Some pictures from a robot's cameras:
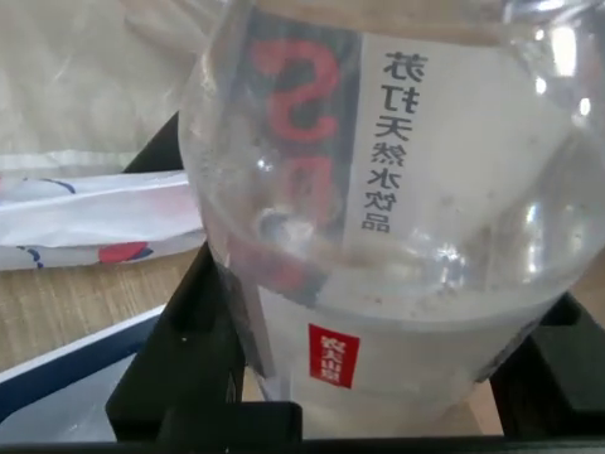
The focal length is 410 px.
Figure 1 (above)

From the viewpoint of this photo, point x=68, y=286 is twenty-two centimetres away.
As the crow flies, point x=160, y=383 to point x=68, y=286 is eighteen centimetres.
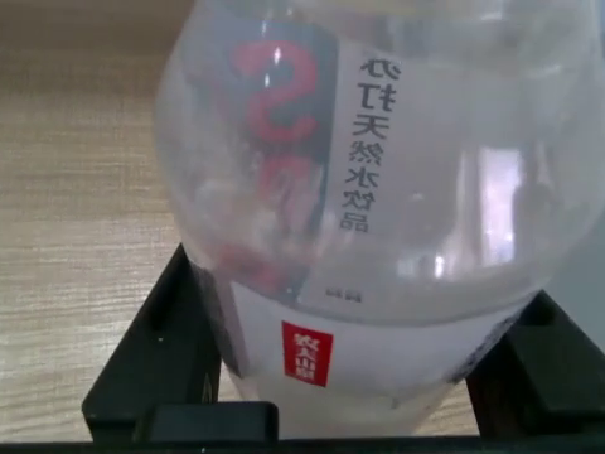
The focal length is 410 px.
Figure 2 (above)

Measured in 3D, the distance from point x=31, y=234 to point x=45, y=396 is seven centimetres.
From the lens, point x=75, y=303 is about seventeen centimetres away.
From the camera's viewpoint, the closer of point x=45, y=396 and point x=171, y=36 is point x=45, y=396.
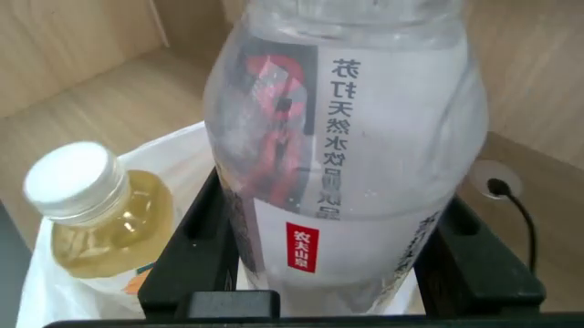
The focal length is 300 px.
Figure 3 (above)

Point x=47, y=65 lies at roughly forty-five centimetres from the camera.
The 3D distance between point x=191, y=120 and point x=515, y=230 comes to forty-one centimetres.
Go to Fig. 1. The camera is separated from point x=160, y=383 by seven centimetres.
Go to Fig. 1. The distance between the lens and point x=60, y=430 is fifteen centimetres.
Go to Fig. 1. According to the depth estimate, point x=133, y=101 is twenty-nine centimetres from the camera.
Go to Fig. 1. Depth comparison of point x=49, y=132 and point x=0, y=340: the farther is point x=49, y=132.
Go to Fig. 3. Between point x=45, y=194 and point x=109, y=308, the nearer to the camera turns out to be point x=45, y=194.
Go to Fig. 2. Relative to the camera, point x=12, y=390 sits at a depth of fifteen centimetres.
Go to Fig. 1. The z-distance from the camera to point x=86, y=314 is twenty-two centimetres.
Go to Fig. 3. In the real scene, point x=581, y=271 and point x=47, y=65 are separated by seventy-one centimetres, point to point.
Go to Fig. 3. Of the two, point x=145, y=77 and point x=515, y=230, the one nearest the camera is point x=515, y=230.
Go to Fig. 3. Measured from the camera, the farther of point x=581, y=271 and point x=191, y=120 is point x=191, y=120.
